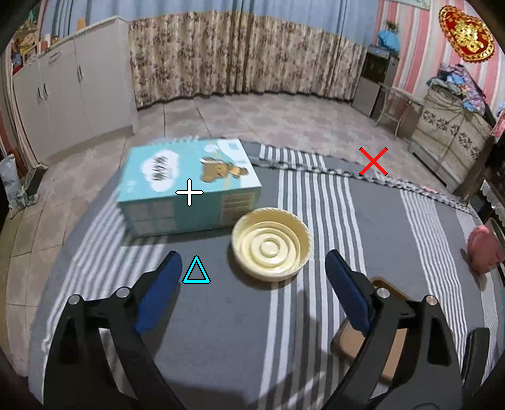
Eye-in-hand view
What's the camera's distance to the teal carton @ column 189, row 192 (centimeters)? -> About 12.4 cm.
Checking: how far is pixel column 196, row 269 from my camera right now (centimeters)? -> About 13.2 cm.
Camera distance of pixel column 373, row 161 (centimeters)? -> About 123.6 cm.
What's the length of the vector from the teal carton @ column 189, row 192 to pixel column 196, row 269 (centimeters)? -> About 5.6 cm.
